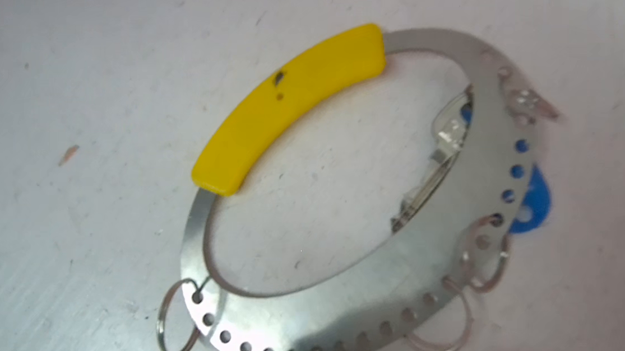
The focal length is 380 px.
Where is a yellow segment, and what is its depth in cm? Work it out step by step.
Position in the image: (348, 59)
Edge pixels: (194, 182), (380, 29)
Apparent span = √((380 − 194)² + (182 − 29)²) = 241 px
Actual span ≈ 8.3 cm
Depth = focal length × actual span / apparent span = 380 × 8.3 / 241 = 13.1 cm
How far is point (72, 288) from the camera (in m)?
0.137
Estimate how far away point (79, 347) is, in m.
0.133
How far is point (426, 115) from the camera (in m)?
0.138
